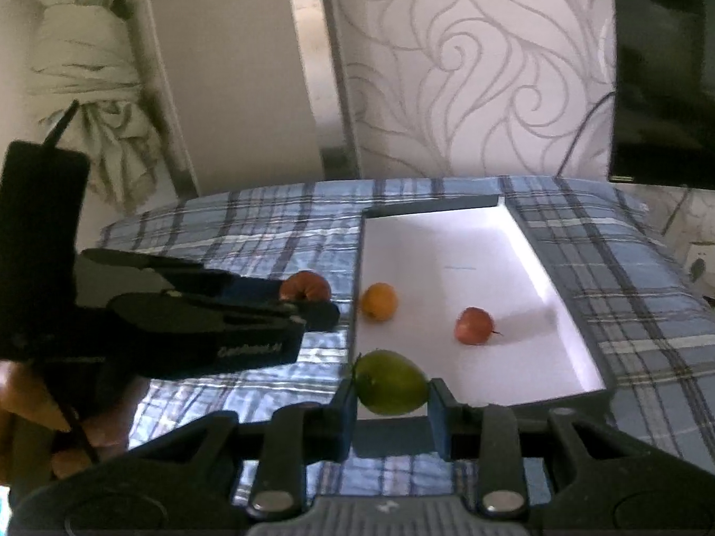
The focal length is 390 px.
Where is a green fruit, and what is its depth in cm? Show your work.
Location: (391, 383)
Opposite edges: (391, 351), (391, 415)
Apparent size = 415 - 351 = 64 px
Actual size ≈ 2.4 cm
Distance from the camera = focal length * actual size / apparent size = 390 * 2.4 / 64 = 14.6 cm
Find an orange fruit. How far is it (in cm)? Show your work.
Location: (379, 301)
Opposite edges: (378, 282), (378, 322)
Apparent size = 322 - 282 = 40 px
Actual size ≈ 3.5 cm
Distance from the camera = focal length * actual size / apparent size = 390 * 3.5 / 40 = 34.1 cm
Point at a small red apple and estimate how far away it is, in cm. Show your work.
Location: (474, 326)
Opposite edges: (457, 339), (490, 315)
Apparent size = sqrt((490 - 457)^2 + (339 - 315)^2) = 41 px
Actual size ≈ 3.3 cm
Distance from the camera = focal length * actual size / apparent size = 390 * 3.3 / 41 = 31.4 cm
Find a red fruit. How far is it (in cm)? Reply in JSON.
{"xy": [305, 286], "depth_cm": 24.0}
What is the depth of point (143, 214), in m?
0.610
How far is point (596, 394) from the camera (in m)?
0.214
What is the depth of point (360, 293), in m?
0.377
